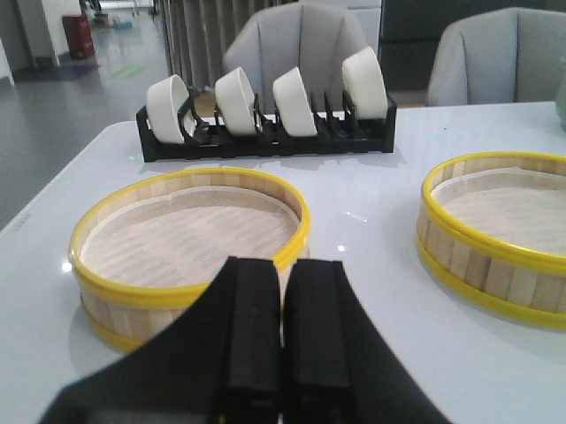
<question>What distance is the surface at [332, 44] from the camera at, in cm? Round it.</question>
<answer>Maybe 146 centimeters.</answer>
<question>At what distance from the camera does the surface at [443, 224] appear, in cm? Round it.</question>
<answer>It's roughly 40 centimeters from the lens.</answer>
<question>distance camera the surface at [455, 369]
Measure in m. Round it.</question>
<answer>The camera is 0.33 meters from the surface at [455, 369].</answer>
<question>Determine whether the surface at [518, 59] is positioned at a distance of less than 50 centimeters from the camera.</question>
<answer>No</answer>
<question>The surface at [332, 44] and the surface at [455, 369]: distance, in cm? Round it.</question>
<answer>Around 129 centimeters.</answer>
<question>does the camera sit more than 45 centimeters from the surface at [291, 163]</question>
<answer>Yes</answer>
